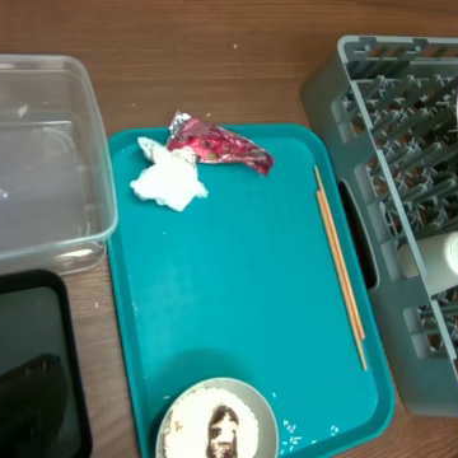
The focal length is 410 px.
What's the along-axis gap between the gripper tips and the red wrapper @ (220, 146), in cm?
43.5 cm

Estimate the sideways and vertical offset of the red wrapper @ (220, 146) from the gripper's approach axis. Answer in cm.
left by 5.6 cm and down by 6.1 cm

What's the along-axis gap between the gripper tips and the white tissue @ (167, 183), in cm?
37.3 cm

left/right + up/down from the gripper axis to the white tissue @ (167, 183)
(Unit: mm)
left by 112 mm and down by 87 mm

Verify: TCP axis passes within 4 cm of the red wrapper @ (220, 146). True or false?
false

